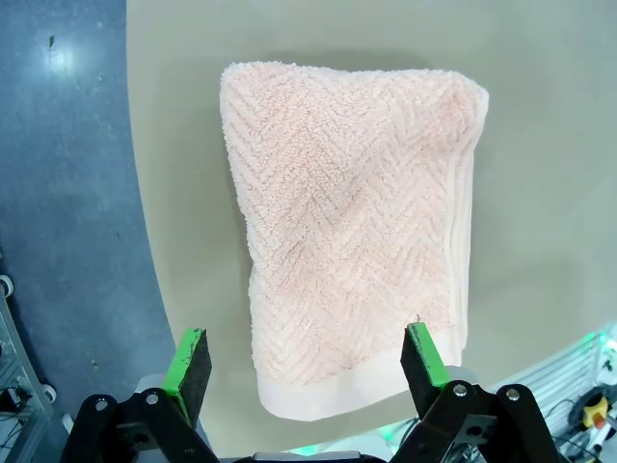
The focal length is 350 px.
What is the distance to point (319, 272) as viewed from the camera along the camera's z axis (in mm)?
219

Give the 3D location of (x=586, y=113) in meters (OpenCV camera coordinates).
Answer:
(0.361, -0.160, 0.330)

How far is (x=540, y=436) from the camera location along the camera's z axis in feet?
0.221

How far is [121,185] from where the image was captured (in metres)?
1.038

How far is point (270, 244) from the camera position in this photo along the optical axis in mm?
199

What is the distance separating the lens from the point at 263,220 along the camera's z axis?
0.641 ft

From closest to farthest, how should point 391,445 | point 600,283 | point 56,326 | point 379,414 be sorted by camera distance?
point 379,414 < point 600,283 < point 391,445 < point 56,326

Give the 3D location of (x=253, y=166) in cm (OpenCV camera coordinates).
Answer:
(-3.0, -3.9, 18.8)

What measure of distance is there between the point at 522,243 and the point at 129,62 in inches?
16.66

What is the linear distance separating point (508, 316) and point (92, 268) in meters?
1.225

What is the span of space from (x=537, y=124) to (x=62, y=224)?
131.4cm

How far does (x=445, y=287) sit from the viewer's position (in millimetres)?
253

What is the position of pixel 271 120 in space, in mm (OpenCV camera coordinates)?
(-20, -64, 183)

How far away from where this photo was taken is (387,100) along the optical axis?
192 mm

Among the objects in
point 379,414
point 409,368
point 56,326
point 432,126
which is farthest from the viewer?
point 56,326

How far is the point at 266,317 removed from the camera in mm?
215

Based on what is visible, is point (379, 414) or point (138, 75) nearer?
point (138, 75)

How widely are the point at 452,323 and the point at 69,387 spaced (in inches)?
60.50

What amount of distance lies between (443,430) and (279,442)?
0.318m

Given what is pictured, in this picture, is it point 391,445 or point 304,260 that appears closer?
point 304,260

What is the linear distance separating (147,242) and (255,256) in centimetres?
103.0

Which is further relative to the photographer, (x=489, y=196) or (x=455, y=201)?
(x=489, y=196)

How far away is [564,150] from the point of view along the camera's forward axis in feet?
1.088
